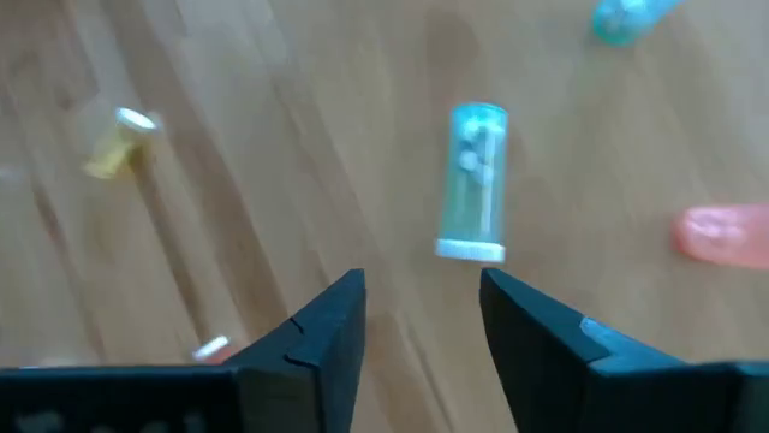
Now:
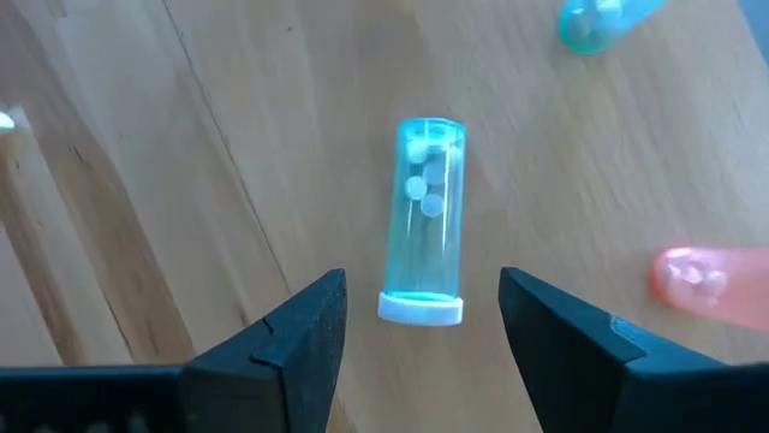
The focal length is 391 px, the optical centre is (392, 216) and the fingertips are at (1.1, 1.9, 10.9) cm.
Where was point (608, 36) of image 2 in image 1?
[635, 30]
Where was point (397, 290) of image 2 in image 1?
[451, 238]
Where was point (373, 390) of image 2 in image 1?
[435, 313]
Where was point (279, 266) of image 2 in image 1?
[365, 222]
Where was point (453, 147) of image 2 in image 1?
[498, 127]
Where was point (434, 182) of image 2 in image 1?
[482, 155]
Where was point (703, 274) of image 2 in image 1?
[721, 229]
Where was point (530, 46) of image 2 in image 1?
[567, 41]
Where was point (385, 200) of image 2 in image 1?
[444, 168]
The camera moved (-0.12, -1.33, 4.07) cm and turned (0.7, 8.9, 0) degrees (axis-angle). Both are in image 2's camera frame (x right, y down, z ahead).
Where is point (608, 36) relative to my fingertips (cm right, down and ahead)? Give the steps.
Match in image 1: (635, 30)
Lens distortion: small
With the camera's turn undone = (635, 30) rotated by (-0.7, -8.9, 0) degrees = (557, 50)
Parallax in x = 557 - 608 = -51 px
Pixels from centre = 557 - 392 = 165 px
Depth = (focal length * move right - pixels from centre * move ahead) / parallax = (391 * (-0.12) - 165 * 4.07) / (-51) = (-46.92 - 671.55) / (-51) = -718.47 / (-51) = 14.1 cm
Right of the camera ≈ 7.9 cm
Down from the camera ≈ -6.6 cm
From the fingertips = (right, down, depth) - fingertips = (7.9, -6.6, 14.1) - (1.1, 1.9, 10.9) = (6.8, -8.5, 3.2) cm
Between the fingers? no
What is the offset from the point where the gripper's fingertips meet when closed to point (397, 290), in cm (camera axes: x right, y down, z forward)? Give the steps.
Match in image 1: (451, 238)
Lens distortion: small
With the camera's turn undone = (451, 238) rotated by (-0.7, -8.9, 0) degrees = (390, 243)
Parallax in y = 243 - 290 = -47 px
Pixels from centre = 243 - 216 = 27 px
Depth = (focal length * move down - pixels from centre * move ahead) / parallax = (391 * (-1.33) - 27 * 4.07) / (-47) = (-520.03 - 109.89) / (-47) = -629.92 / (-47) = 13.4 cm
Right of the camera = (x - centre x) * depth / focal length = (397 - 392) * 13.4 / 391 = 0.2 cm
Down from the camera = (y - centre y) * depth / focal length = (290 - 216) * 13.4 / 391 = 2.5 cm
From the fingertips = (right, down, depth) - fingertips = (0.2, 2.5, 13.4) - (1.1, 1.9, 10.9) = (-0.9, 0.6, 2.5) cm
Between the fingers? no
